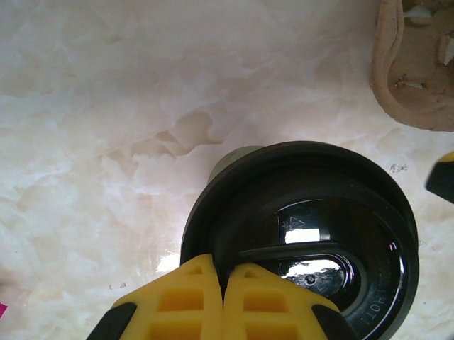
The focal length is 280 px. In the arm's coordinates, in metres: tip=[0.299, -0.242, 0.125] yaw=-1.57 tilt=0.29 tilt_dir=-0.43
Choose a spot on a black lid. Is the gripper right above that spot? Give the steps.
Black lid: pixel (313, 226)
Going straight down, the gripper lands at: (205, 190)
Gap right in the picture ~ 0.030 m
Gap up in the picture ~ 0.016 m (measured in the arm's xy plane; from this camera angle, the point appears below the landing spot)
Picture right, in the arm's axes = (cos(yaw), sin(yaw)) = (cos(-1.57), sin(-1.57)) = (0.001, -1.000)
Picture up, in the arm's axes = (-sin(yaw), cos(yaw)) = (1.000, 0.001)
Move = gap right * picture right + gap up * picture up = 0.030 * (0.001, -1.000) + 0.016 * (1.000, 0.001) = (0.016, -0.030) m
Target = tip + move = (0.299, -0.242) + (0.016, -0.030) = (0.315, -0.272) m
Length of the move = sqrt(0.016**2 + (-0.030)**2) = 0.034 m
Lined up (within 0.02 m)? 0.034 >= 0.02, so no
